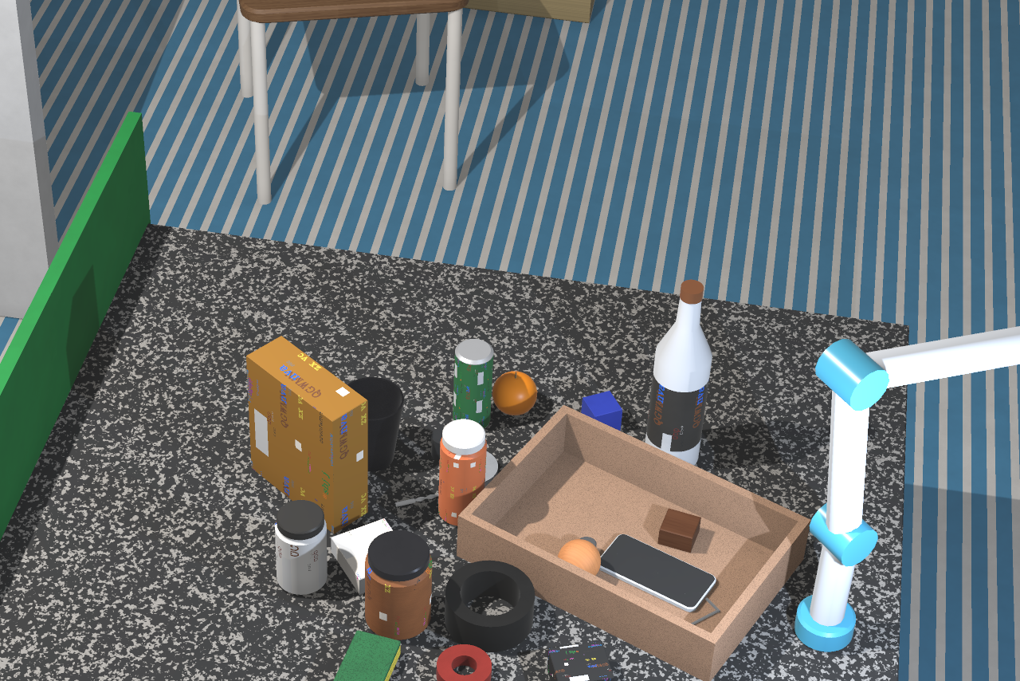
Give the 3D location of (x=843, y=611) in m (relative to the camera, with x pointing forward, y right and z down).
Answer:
(2.763, 0.421, 0.342)

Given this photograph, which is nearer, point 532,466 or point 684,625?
point 684,625

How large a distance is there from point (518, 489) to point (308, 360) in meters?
0.337

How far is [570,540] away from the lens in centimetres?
290.9

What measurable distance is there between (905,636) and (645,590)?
925mm

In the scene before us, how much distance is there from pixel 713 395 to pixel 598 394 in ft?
0.597

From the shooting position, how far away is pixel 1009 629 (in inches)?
143.23

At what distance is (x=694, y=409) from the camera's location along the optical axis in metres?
2.947

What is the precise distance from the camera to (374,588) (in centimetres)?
271.5

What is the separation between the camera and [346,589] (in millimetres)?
2829

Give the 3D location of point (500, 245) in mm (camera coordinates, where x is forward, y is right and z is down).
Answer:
(4354, -18, -189)

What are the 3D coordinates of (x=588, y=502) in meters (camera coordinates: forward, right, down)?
(2.963, 0.106, 0.220)

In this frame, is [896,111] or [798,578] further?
[896,111]

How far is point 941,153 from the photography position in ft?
15.276

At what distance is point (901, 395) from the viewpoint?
316.0cm

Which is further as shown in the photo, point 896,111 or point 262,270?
point 896,111

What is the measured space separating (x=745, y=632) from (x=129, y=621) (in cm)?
78.3

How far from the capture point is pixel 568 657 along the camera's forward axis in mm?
2711

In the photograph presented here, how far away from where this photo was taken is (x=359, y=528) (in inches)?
113.12

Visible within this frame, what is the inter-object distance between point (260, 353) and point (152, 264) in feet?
1.699

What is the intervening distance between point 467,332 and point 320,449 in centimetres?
46.6

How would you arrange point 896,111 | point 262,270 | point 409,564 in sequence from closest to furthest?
1. point 409,564
2. point 262,270
3. point 896,111

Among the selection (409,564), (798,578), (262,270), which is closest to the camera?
(409,564)
